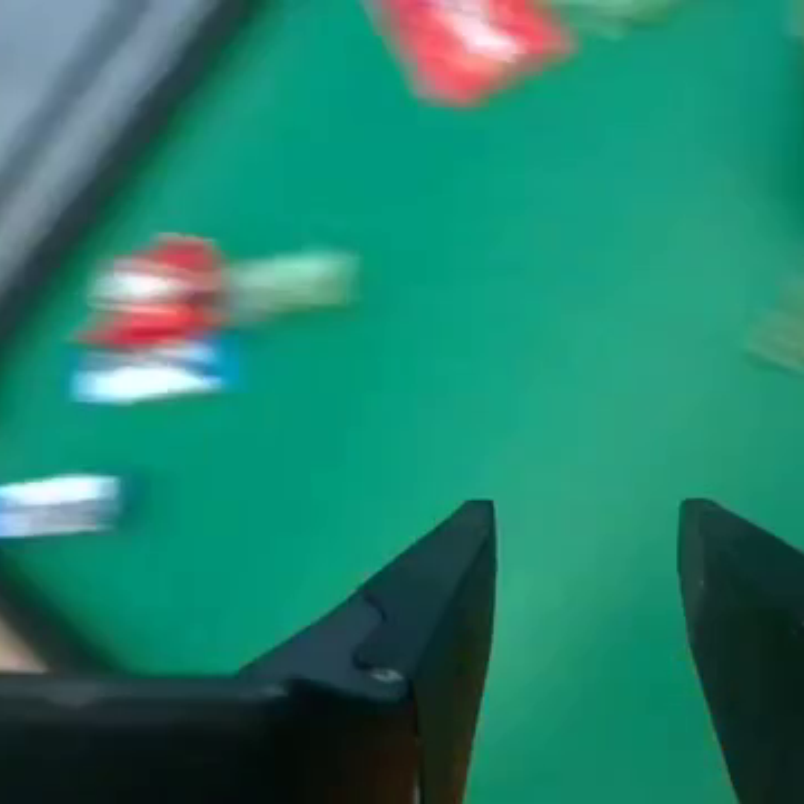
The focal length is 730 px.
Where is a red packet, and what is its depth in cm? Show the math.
Location: (472, 43)
Endpoints: (400, 52), (566, 52)
Size in the image = 566 − 400 = 166 px
True size ≈ 9.3 cm
Distance = focal length × true size ÷ size in the image = 730 × 9.3 ÷ 166 = 40.9 cm
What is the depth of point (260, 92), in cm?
42.1
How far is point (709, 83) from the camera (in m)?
0.37
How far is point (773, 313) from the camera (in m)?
0.33
